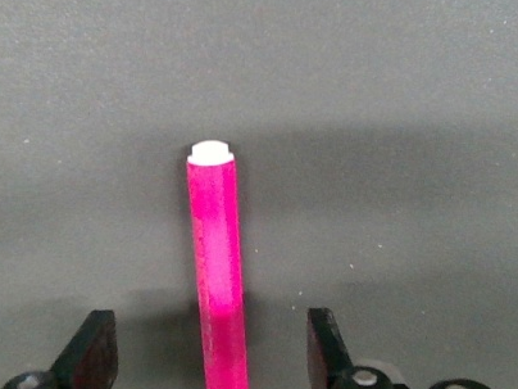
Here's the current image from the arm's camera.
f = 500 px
If I want the fingers aimed exactly at the pink marker seen at x=218, y=276, how do I shift them without going forward (cm)?

Move 0.2 centimetres right and 2.5 centimetres up to align with the pink marker seen at x=218, y=276.

